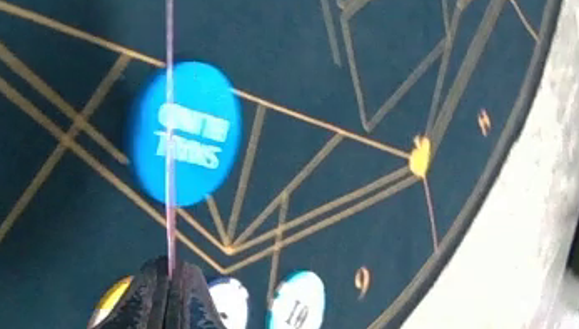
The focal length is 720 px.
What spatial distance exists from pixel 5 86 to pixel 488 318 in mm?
446

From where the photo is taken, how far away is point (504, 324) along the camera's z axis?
589mm

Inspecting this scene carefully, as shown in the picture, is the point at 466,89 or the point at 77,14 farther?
the point at 466,89

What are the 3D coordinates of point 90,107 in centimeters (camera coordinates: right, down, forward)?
(-6.1, -1.7, 21.8)

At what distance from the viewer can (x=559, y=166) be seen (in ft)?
2.042

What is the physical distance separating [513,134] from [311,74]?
0.242 meters

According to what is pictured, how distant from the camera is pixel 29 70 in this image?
0.198m

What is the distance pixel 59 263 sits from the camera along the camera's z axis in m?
0.218

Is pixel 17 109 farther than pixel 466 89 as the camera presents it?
No

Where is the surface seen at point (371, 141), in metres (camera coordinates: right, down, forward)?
(0.038, -0.011, 0.357)

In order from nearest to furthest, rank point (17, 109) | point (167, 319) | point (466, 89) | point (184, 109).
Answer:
point (167, 319) < point (17, 109) < point (184, 109) < point (466, 89)

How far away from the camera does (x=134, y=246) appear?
243 mm

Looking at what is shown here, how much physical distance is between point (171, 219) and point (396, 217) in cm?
18.3

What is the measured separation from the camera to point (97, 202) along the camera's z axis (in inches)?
8.92

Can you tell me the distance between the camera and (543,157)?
1.911ft

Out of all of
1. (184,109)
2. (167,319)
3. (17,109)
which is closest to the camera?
(167,319)

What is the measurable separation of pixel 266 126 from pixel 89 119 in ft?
0.290

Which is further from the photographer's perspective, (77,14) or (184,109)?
(184,109)

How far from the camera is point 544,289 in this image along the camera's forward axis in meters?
0.658

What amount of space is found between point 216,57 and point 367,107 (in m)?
0.110

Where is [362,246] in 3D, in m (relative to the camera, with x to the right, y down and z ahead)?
(0.036, 0.042, 0.369)

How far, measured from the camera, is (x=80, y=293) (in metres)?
0.227

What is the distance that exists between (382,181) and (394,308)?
8.3cm
